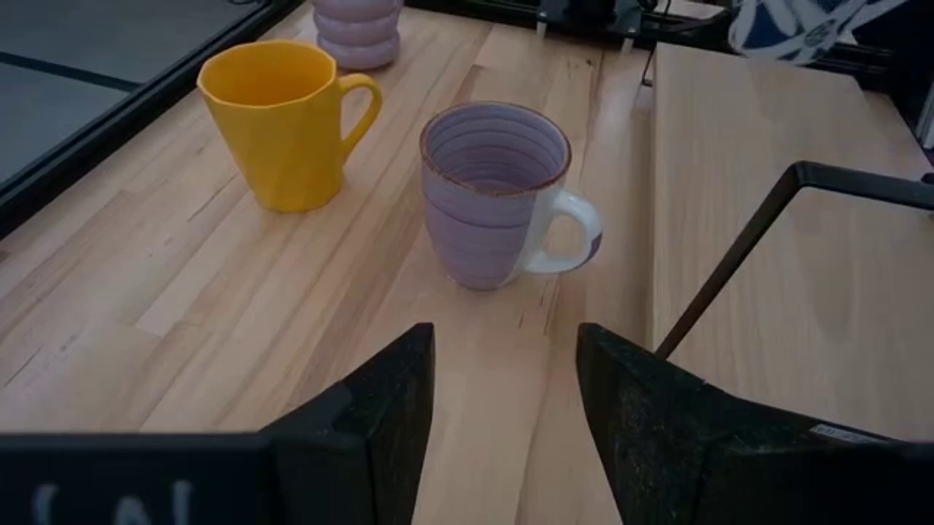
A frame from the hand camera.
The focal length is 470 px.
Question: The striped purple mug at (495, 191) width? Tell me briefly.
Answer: 8.2 centimeters

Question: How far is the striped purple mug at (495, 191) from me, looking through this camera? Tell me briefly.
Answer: Maybe 24.6 centimeters.

